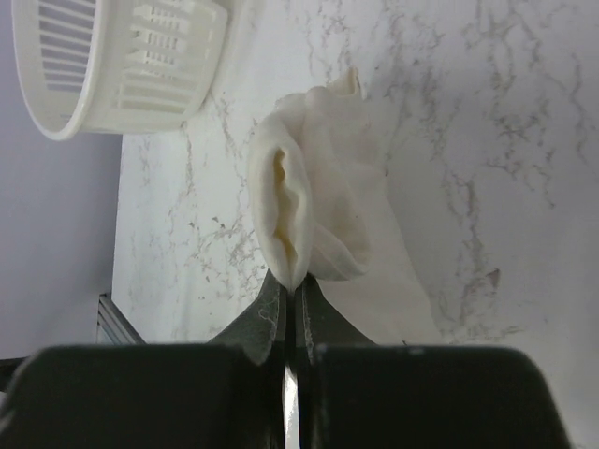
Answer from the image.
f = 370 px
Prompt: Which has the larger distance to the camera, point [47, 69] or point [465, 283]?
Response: Point [47, 69] is farther.

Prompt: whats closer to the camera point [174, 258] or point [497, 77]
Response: Point [497, 77] is nearer.

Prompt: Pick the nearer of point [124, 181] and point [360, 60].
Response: Point [360, 60] is in front.

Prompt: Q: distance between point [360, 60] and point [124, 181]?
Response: Around 22.0 inches, point to point.

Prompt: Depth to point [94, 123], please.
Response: It's 16.9 inches away.

